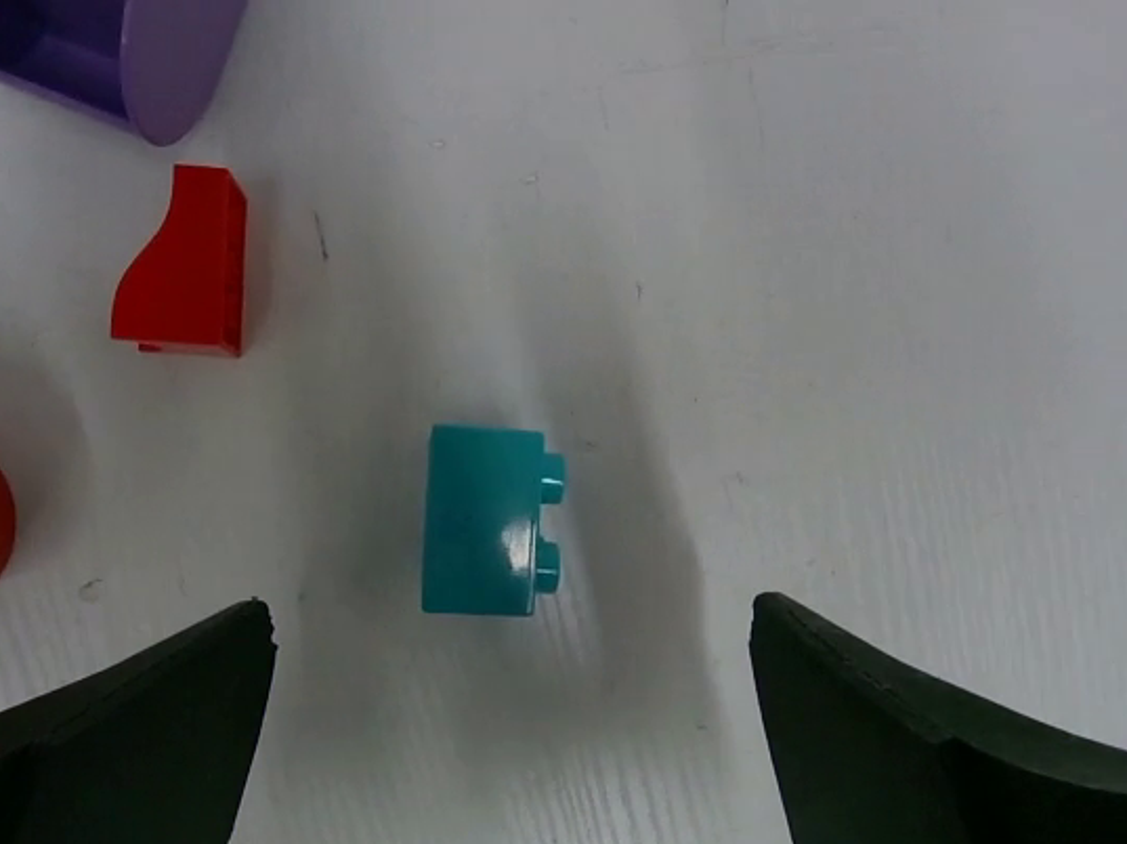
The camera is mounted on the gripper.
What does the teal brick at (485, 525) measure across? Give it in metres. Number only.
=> 0.019
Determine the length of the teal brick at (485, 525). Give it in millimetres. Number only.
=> 32
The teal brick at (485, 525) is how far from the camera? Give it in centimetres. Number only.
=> 14.0
